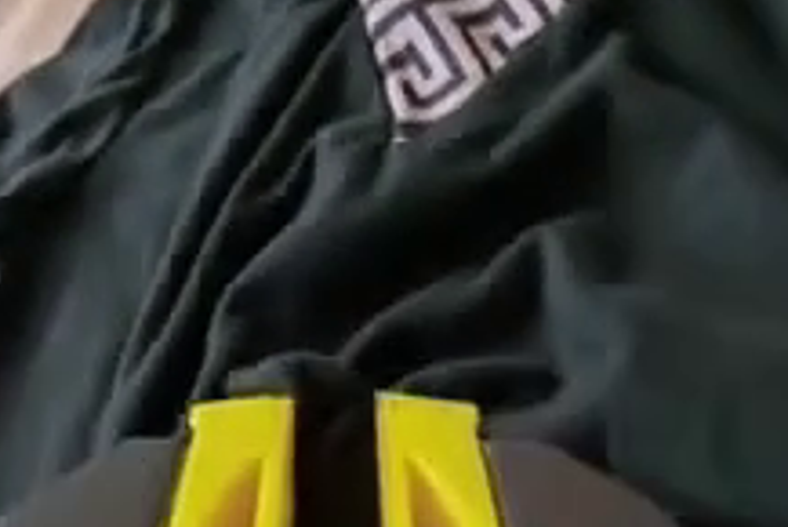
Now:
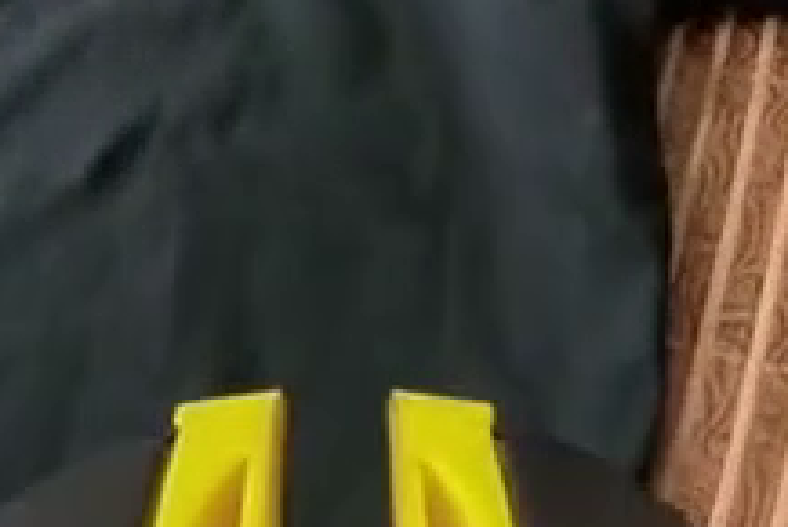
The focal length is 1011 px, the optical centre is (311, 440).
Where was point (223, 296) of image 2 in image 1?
out of view
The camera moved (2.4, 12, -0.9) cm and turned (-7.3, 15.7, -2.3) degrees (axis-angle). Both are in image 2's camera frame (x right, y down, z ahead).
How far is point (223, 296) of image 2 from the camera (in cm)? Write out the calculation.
In image 1: out of view, so can't triangulate
Estimated depth ≈ 25.7 cm
